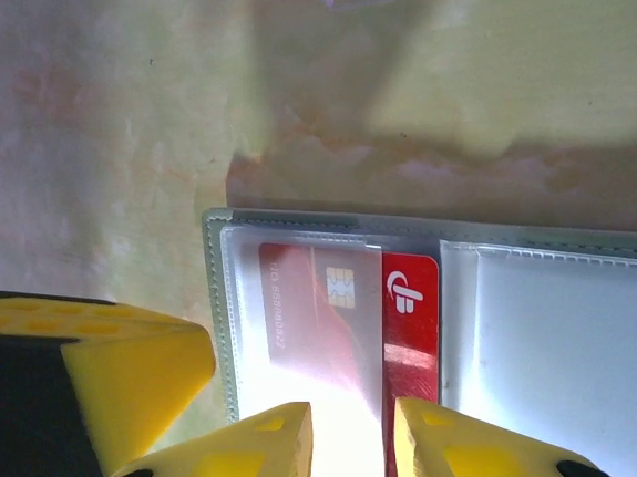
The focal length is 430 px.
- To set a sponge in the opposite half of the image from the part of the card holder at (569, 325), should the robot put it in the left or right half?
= left
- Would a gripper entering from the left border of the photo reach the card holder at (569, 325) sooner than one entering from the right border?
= no
